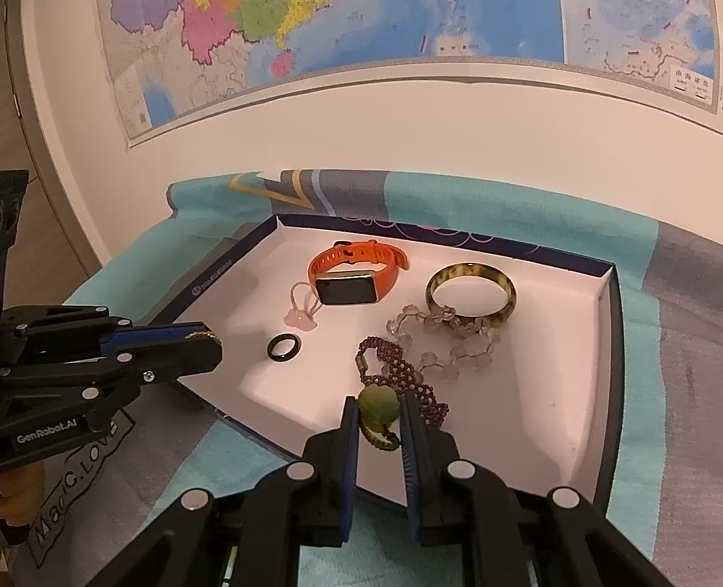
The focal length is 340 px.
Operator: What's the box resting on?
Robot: It's on teal and gray patterned fabric.
Operator: So how far away from us is the jade pendant at [381, 408] in this picture?
Robot: 0.115 m
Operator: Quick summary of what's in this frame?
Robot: Two black robotic grippers work over an open white box lid holding jewelry and an orange-strapped watch, with a map on the wall behind.
Operator: Is the point at [621, 244] located more distant from the camera compared to the point at [195, 135]?
Robot: no
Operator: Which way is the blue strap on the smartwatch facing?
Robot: The strap is orange, not blue.
Operator: What depth would a depth sensor at the camera report for the point at [172, 330]?
Robot: 0.153 m
Operator: please estimate depth for the point at [232, 216]
Robot: 0.440 m
